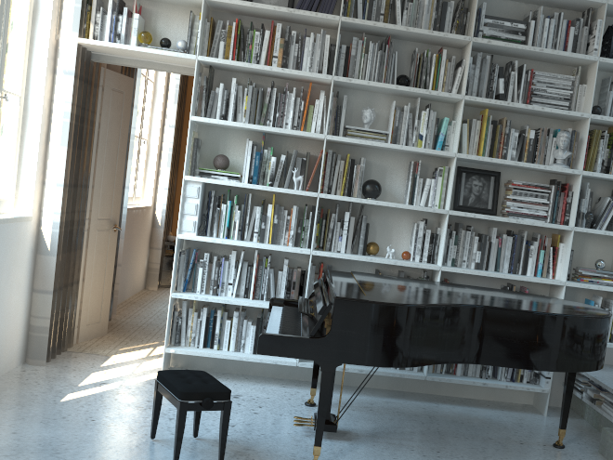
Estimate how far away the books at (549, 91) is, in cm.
551.5
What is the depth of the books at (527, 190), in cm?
555.2
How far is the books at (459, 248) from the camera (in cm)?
555.1
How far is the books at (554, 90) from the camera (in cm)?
551.0
